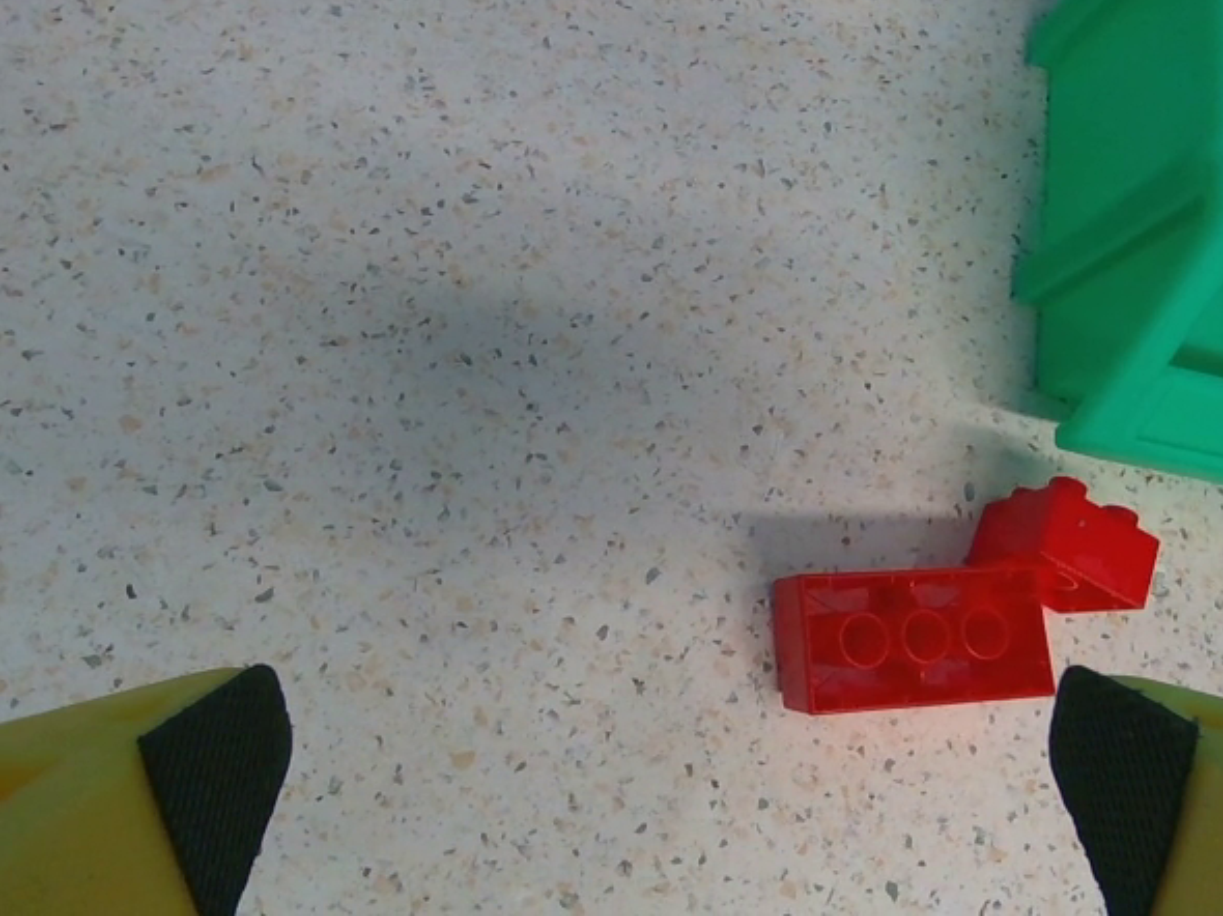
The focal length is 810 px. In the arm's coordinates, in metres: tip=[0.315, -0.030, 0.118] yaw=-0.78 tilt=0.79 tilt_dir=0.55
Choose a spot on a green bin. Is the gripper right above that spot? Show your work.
Green bin: at (1172, 274)
Where the gripper would land: (569, 685)
Offset right in the picture ≈ 0.128 m
Offset up in the picture ≈ 0.092 m
Picture right, in the arm's axes = (cos(yaw), sin(yaw)) = (cos(-0.78), sin(-0.78)) = (0.711, -0.703)
Picture up, in the arm's axes = (-sin(yaw), cos(yaw)) = (0.703, 0.711)
Move = offset right · picture right + offset up · picture up = 0.128 · (0.711, -0.703) + 0.092 · (0.703, 0.711) = (0.156, -0.025) m
New position = tip + move = (0.315, -0.030) + (0.156, -0.025) = (0.471, -0.055) m
Length of the move = √(0.156² + (-0.025)²) = 0.158 m
Lined up (within 0.02 m)? 0.158 ≥ 0.02, so no
